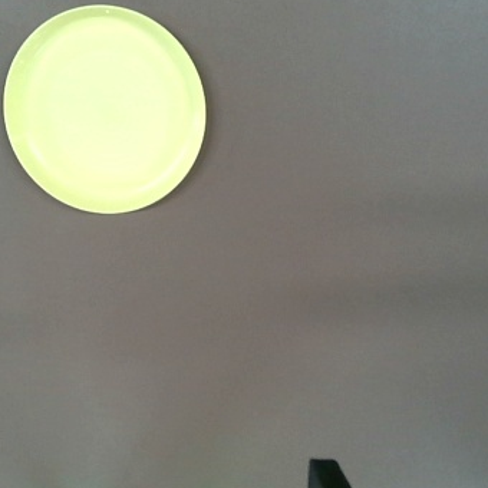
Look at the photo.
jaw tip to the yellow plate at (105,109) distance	0.420 m
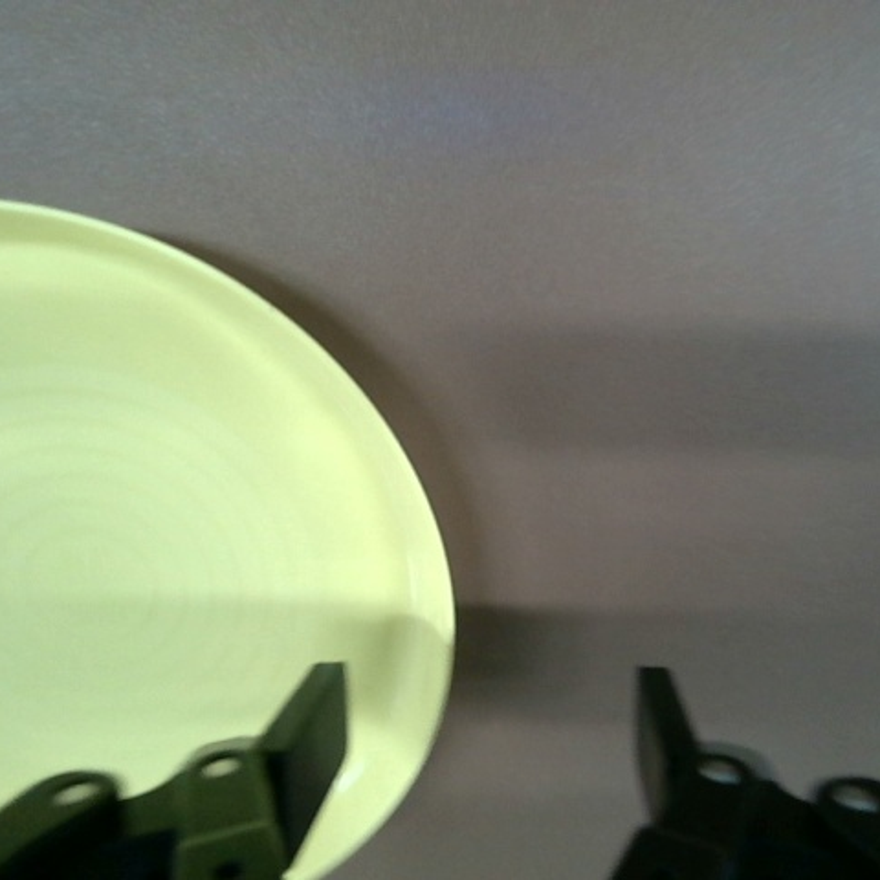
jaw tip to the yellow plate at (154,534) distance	0.091 m
